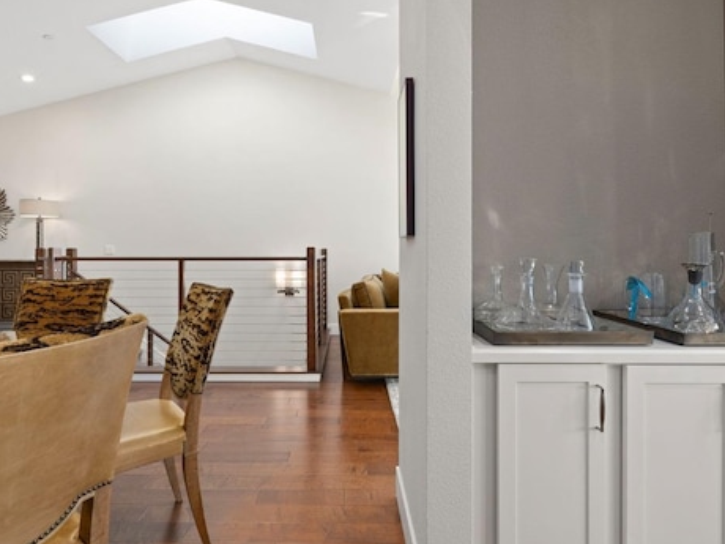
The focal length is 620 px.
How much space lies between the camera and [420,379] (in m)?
2.04

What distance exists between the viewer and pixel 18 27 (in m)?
5.66

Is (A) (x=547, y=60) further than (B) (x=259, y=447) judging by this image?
No

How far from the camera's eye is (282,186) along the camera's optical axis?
7.79m

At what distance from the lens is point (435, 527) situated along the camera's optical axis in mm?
1870

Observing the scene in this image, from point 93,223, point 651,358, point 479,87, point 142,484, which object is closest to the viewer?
point 651,358

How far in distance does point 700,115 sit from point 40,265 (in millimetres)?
5035

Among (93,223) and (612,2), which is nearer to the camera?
(612,2)

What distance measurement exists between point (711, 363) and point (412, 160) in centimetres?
111

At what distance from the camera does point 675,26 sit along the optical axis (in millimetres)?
2452

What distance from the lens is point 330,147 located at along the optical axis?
25.5 ft

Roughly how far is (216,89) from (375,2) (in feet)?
10.4

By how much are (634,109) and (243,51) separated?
596 centimetres

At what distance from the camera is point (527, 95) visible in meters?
2.43

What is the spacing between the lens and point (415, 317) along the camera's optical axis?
2.15m

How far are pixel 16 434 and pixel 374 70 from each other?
22.0 feet

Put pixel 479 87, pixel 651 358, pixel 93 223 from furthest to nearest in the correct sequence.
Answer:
pixel 93 223 → pixel 479 87 → pixel 651 358

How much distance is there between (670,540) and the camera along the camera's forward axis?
190 centimetres

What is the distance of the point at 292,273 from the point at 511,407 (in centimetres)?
613

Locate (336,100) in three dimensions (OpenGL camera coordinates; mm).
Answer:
(-329, 2166, -7740)

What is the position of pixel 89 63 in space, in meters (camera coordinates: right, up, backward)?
(-3.07, 2.34, -6.83)

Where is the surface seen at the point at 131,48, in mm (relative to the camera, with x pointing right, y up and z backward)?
(-2628, 2547, -6919)

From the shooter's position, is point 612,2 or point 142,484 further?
point 142,484
